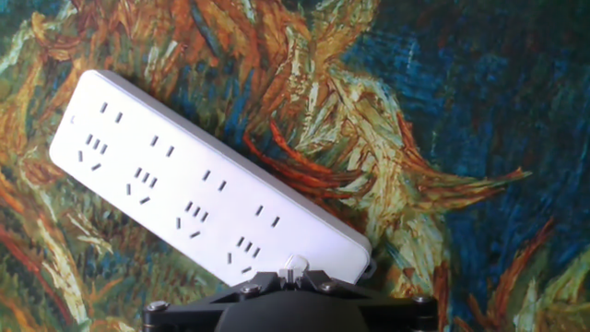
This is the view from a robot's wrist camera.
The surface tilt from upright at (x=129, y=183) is 89°.
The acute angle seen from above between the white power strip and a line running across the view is 31°.
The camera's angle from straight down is 15°.
